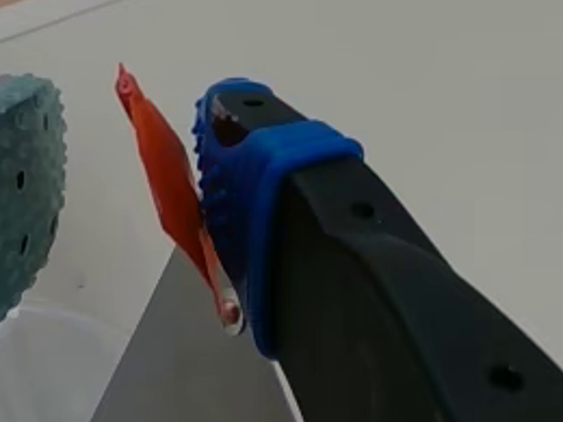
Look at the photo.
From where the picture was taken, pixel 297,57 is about 0.35 m away.
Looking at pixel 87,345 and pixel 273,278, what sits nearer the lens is pixel 273,278.
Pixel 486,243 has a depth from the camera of 0.31 m.
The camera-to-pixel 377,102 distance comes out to 0.34 m.
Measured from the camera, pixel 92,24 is 0.34 m away.
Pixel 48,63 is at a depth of 0.33 m.
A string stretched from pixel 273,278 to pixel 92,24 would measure 0.26 m.
